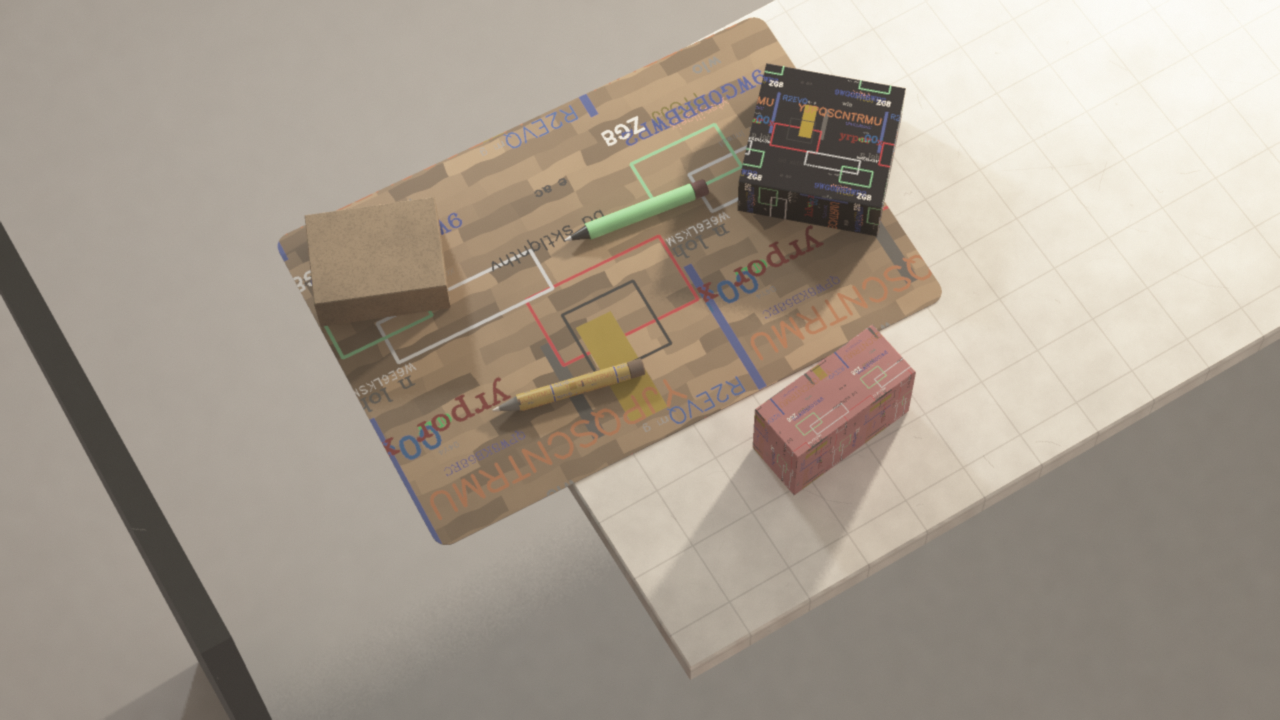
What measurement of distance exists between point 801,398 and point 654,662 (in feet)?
2.839

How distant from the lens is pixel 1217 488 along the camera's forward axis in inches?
115.50

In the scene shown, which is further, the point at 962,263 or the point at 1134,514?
the point at 1134,514

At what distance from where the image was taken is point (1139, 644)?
9.364ft

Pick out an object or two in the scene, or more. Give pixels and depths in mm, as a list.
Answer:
- marker [641,211]: 2204 mm

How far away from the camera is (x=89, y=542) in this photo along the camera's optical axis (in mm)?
2929

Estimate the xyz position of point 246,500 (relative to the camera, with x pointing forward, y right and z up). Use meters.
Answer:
(2.948, -0.457, -0.163)

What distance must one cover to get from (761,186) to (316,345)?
1.001 m

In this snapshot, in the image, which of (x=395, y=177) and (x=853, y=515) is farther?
(x=395, y=177)

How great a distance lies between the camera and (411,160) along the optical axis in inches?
123.63

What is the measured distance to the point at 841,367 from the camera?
6.778 ft

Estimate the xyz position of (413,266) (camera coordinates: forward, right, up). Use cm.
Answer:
(215.2, -19.2, 7.9)

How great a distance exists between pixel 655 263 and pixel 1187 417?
3.310ft

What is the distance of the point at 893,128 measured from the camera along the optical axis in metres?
2.191

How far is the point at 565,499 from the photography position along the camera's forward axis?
2.942 m

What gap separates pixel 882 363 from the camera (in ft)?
6.781

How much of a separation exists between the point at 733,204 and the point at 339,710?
91.2 cm
